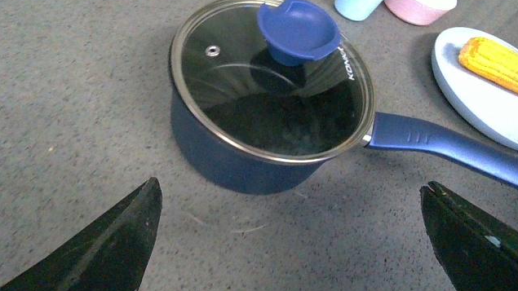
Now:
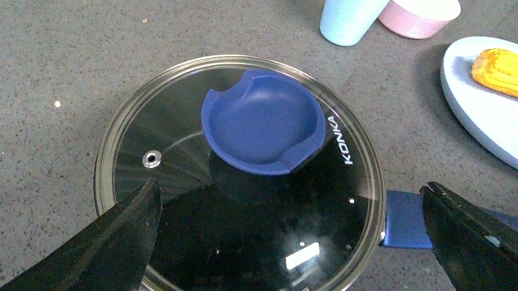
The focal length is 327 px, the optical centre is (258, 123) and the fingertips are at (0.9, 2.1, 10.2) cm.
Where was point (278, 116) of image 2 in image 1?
[308, 29]
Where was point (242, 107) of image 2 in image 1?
[284, 18]
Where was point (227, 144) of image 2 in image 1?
[275, 36]
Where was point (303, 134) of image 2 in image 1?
[324, 42]
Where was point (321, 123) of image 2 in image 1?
[337, 37]
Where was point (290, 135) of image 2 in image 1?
[316, 42]
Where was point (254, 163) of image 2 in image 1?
[292, 52]
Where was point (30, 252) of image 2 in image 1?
[98, 127]
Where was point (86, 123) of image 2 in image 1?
[139, 45]
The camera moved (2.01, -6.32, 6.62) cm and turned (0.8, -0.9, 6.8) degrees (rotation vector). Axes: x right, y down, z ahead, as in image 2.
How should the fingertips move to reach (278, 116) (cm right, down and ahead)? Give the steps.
Same point in image 1: (308, 29)
Lens distortion: small
With the camera's turn undone = (308, 29) rotated by (-0.8, 0.9, -6.8) degrees = (302, 28)
Disparity in y = 28 − 116 = -88 px
Pixels from centre = 28 − 123 = -95 px
Depth = (focal length × move down − pixels from centre × move ahead) ÷ disparity = (327 × (-6.32) − (-95) × 6.62) ÷ (-88) = (-2066.64 − (-628.9)) ÷ (-88) = -1437.74 ÷ (-88) = 16.3 cm
Right of the camera = (x − centre x) × depth ÷ focal length = (278 − 258) × 16.3 ÷ 327 = 1.0 cm
Down from the camera = (y − centre y) × depth ÷ focal length = (116 − 123) × 16.3 ÷ 327 = -0.3 cm
Offset = (right, down, depth) − fingertips = (1.0, -0.3, 16.3) − (0.9, 2.1, 10.2) = (0.1, -2.4, 6.1) cm
Between the fingers? no
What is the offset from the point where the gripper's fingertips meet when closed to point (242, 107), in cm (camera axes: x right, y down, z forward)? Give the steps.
Same point in image 1: (284, 18)
Lens distortion: small
With the camera's turn undone = (284, 18) rotated by (-0.8, 0.9, -6.8) degrees = (277, 20)
Disparity in y = 20 − 107 = -87 px
Pixels from centre = 20 − 123 = -103 px
Depth = (focal length × move down − pixels from centre × move ahead) ÷ disparity = (327 × (-6.32) − (-103) × 6.62) ÷ (-87) = (-2066.64 − (-681.86)) ÷ (-87) = -1384.78 ÷ (-87) = 15.9 cm
Right of the camera = (x − centre x) × depth ÷ focal length = (242 − 258) × 15.9 ÷ 327 = -0.8 cm
Down from the camera = (y − centre y) × depth ÷ focal length = (107 − 123) × 15.9 ÷ 327 = -0.8 cm
Offset = (right, down, depth) − fingertips = (-0.8, -0.8, 15.9) − (0.9, 2.1, 10.2) = (-1.7, -2.9, 5.7) cm
Between the fingers? no
